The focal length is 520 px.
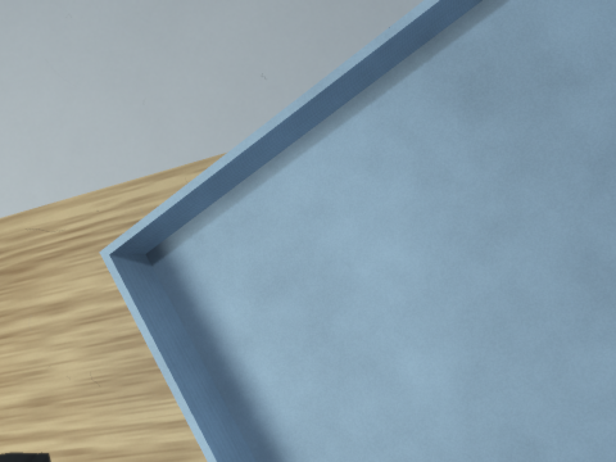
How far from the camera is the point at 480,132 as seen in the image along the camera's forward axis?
19.9 cm

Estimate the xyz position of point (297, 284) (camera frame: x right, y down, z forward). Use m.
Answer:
(-0.005, 0.023, 0.224)

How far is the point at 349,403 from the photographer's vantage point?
214 millimetres

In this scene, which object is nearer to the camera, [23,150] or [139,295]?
[139,295]

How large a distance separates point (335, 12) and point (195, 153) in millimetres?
90

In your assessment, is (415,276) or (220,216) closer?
(415,276)

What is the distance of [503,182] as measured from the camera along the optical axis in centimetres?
19.6

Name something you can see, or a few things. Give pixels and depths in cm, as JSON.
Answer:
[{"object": "tray", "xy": [475, 248], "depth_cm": 19.8}]

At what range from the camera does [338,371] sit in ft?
0.710

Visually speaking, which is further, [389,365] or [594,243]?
[389,365]

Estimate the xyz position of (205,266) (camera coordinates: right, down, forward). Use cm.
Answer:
(-4.6, 1.6, 24.0)

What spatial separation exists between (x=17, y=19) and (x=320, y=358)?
0.795 ft

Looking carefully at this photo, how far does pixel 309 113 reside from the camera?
0.210 m

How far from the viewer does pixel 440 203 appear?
204mm

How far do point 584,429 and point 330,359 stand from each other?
0.327 ft

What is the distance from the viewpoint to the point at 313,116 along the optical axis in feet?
0.701

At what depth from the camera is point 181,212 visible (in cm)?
23.0

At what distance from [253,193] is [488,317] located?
113 millimetres
